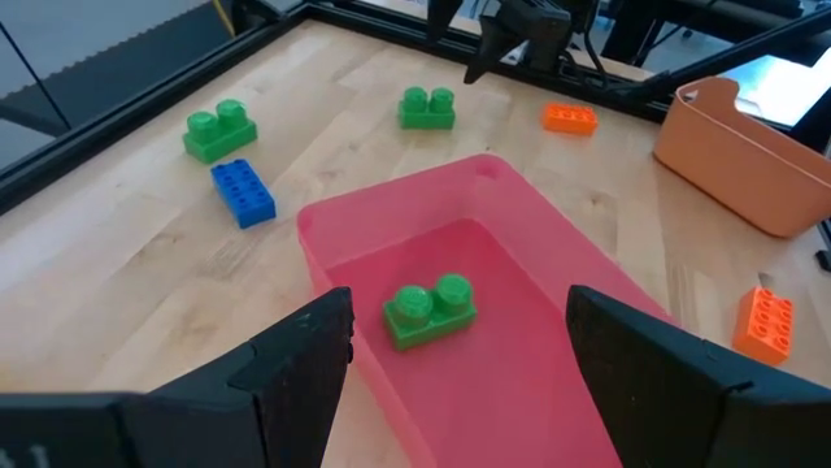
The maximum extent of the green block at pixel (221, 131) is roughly 2.5 inches.
